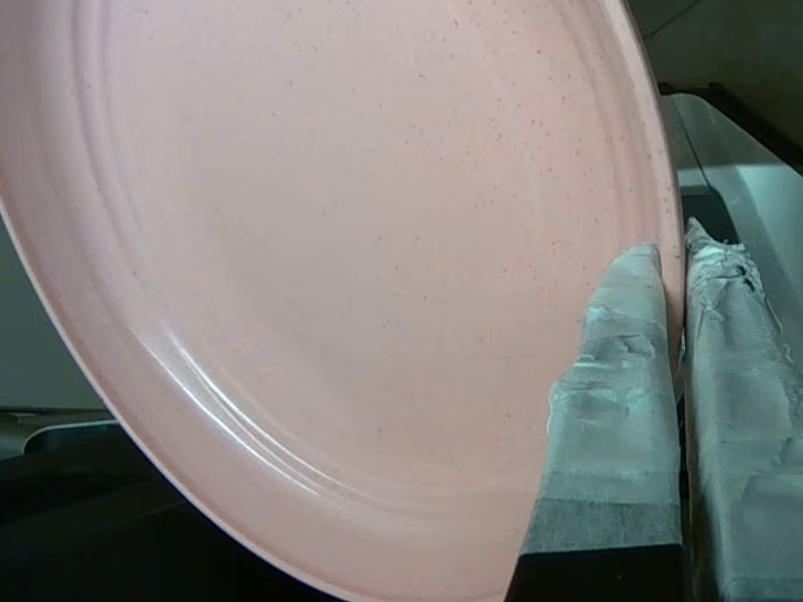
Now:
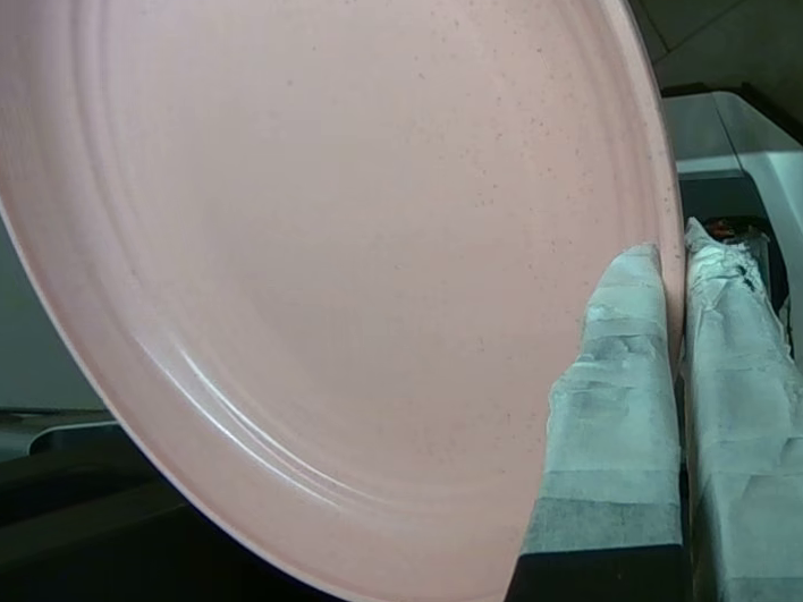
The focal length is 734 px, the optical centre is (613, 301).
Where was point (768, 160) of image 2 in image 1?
[739, 174]
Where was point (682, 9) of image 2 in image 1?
out of view
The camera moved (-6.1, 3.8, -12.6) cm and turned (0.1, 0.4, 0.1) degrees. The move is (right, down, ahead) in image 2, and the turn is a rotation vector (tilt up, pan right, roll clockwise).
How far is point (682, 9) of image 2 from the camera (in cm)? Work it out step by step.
In image 1: out of view, so can't triangulate
Estimated depth ≈ 106.2 cm
